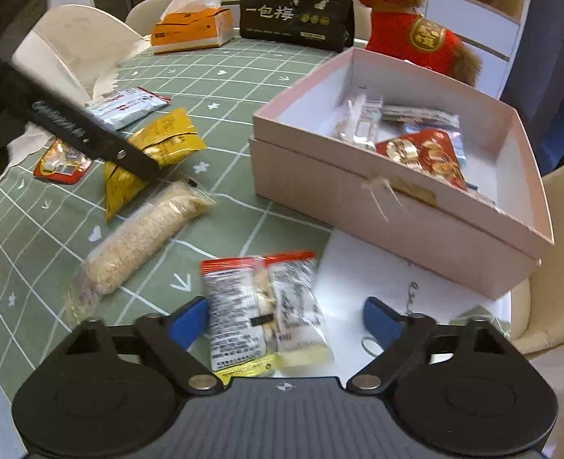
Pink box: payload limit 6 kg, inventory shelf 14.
**Does the red packet at pixel 61,165 appear closer to the camera than the long oat-coloured bar at pixel 144,232 in this picture? Return a boolean.**
false

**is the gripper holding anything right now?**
No, the jaws are open and nothing is gripped between them.

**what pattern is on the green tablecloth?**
It has a grid of pale lines with small white flower-like motifs.

**Based on this photo, what's the distance between the long oat-coloured bar at pixel 144,232 and the green checked tablecloth at pixel 237,93?**
approximately 228 millimeters

**Give me the range from the camera to the green checked tablecloth at pixel 237,93.**
approximately 316 millimeters

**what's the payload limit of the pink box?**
The pink box's payload limit is 6 kg.

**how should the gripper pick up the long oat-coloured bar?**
Gently, across its middle, without crushing it.

